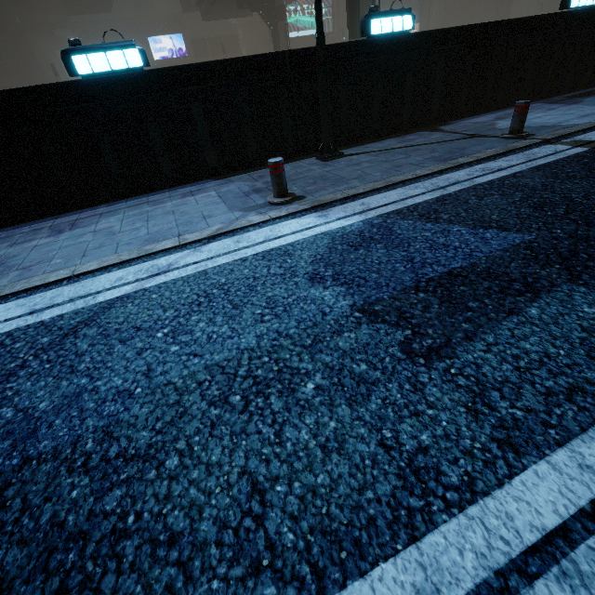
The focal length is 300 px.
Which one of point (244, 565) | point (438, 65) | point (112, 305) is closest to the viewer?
point (244, 565)

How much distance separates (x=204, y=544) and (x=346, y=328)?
143 centimetres

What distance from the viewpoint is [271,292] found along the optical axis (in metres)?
2.67

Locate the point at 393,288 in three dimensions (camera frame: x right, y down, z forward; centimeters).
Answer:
(80, -7, 247)

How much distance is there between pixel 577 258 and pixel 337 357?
223cm

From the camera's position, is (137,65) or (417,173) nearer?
(417,173)

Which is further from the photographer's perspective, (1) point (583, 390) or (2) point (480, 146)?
(2) point (480, 146)

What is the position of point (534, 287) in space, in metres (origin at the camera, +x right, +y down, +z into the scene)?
(1.79, -0.07, 2.25)

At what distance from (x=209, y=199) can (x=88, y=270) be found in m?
2.44

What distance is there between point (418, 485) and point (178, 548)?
1056mm

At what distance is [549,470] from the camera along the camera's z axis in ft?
4.21

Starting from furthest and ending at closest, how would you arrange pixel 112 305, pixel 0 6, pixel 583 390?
pixel 0 6
pixel 112 305
pixel 583 390

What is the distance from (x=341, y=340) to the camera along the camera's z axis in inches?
81.6

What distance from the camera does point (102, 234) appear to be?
454 cm

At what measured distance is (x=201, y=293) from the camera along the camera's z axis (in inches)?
111

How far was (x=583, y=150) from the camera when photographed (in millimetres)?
4691

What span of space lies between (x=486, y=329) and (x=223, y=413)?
5.80 feet

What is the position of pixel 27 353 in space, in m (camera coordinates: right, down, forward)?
(-2.21, 0.46, 2.43)

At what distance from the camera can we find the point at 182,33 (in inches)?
1832

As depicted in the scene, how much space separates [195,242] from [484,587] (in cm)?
384

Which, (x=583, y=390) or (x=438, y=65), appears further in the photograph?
(x=438, y=65)

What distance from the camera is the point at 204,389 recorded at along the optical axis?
189 centimetres

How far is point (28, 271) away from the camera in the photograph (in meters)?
3.78
